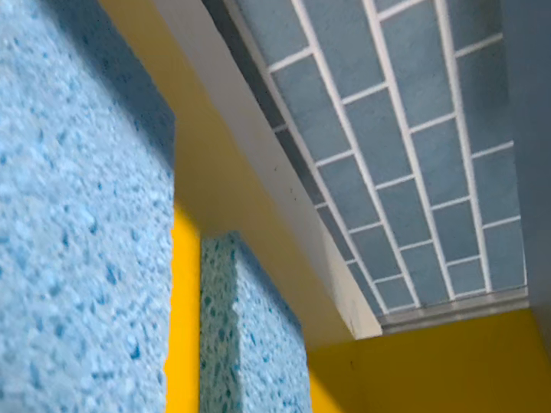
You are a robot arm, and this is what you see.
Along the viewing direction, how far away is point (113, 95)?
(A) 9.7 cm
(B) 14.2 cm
(B) 14.2 cm
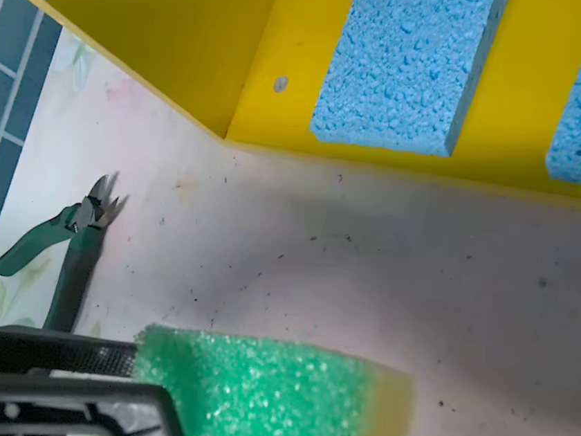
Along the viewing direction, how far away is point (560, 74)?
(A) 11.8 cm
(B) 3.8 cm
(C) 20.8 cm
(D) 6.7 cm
(C) 20.8 cm
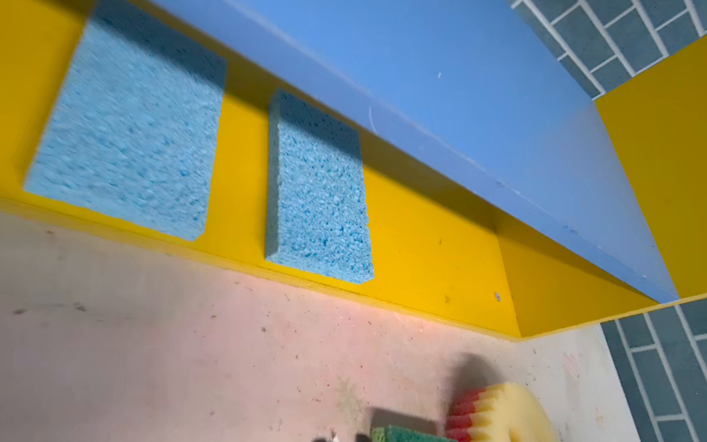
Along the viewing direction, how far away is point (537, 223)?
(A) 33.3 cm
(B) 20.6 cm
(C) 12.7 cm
(B) 20.6 cm
